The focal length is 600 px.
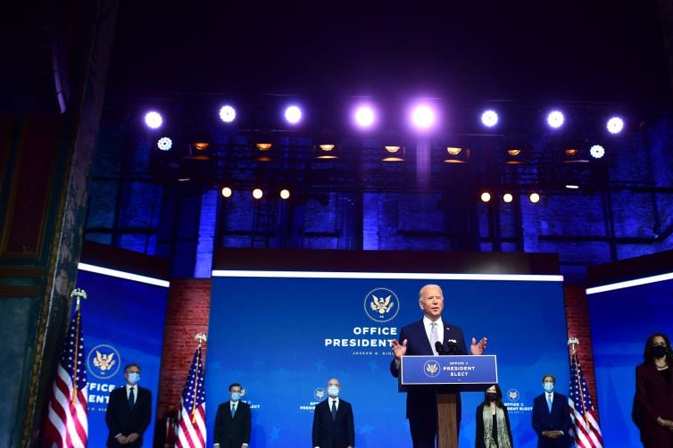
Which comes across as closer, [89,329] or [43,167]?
[43,167]

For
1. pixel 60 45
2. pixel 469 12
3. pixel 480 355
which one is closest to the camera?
pixel 480 355

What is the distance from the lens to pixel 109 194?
15.7 m

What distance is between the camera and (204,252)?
49.4 feet

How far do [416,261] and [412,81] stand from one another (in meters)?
3.31

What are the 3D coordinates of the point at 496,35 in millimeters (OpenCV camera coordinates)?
(2577, -3020, 9696)

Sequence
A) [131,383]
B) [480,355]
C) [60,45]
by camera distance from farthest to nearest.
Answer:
[131,383], [60,45], [480,355]

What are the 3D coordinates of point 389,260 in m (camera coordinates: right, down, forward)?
(1.02, 0.70, 11.46)

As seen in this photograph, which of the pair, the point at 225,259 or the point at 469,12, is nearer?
the point at 469,12

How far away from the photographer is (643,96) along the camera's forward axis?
1064 cm

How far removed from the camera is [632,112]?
41.7ft

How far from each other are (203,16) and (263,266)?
14.4 feet

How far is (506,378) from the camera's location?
10.7 m

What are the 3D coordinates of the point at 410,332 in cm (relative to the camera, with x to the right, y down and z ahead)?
(46, 67, 369)

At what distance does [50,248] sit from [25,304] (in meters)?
0.64

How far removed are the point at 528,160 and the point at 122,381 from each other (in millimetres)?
9251

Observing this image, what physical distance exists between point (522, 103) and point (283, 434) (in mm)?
7636

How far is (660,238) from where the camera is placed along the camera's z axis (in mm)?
14892

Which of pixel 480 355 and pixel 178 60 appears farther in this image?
pixel 178 60

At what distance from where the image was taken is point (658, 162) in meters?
15.3

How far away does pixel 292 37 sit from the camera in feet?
32.9

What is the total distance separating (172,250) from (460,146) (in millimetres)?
7383

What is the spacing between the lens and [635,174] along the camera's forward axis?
1555cm
